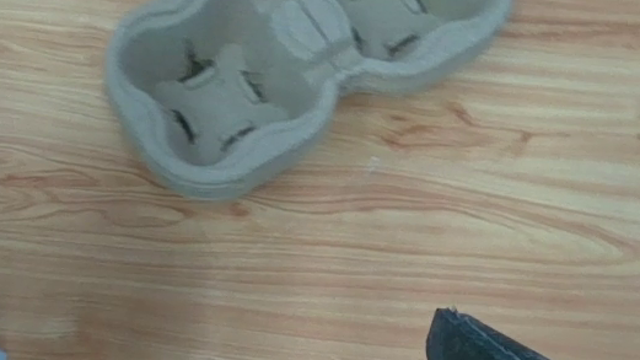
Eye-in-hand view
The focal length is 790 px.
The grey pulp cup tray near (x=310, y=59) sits 40.6 centimeters from the camera.
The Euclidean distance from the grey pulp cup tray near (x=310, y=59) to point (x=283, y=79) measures 2.3 centimeters.
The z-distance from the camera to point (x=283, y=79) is 42.2 centimeters.
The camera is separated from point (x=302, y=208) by 44.7 centimeters.
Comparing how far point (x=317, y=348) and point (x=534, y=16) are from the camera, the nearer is point (x=317, y=348).
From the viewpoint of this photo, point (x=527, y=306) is 44.8 centimeters away.
